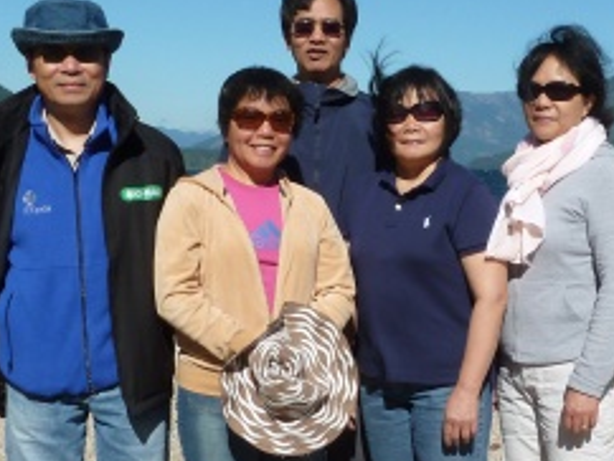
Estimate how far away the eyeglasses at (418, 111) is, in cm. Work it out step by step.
Opposite edges: (385, 113), (445, 110)
Physical size ≈ 14.6 cm
Size in pixels = √((445 - 385)² + (113 - 110)²) = 60 px
Focal length ≈ 1170 px
Depth = focal length × physical size / size in pixels = 1170 × 14.6 / 60 = 284.7 cm
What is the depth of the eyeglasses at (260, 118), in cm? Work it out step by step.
Opposite edges: (231, 118), (295, 122)
Physical size ≈ 14.9 cm
Size in pixels = √((295 - 231)² + (122 - 118)²) = 64 px
Depth = focal length × physical size / size in pixels = 1170 × 14.9 / 64 = 272.4 cm
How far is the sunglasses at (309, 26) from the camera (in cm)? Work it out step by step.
Opposite edges: (290, 27), (345, 29)
Physical size ≈ 14.5 cm
Size in pixels = √((345 - 290)² + (29 - 27)²) = 55 px
Depth = focal length × physical size / size in pixels = 1170 × 14.5 / 55 = 308.5 cm
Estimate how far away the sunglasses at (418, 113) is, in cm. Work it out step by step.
Opposite edges: (385, 113), (445, 110)
Physical size ≈ 14.6 cm
Size in pixels = √((445 - 385)² + (113 - 110)²) = 60 px
Depth = focal length × physical size / size in pixels = 1170 × 14.6 / 60 = 284.7 cm
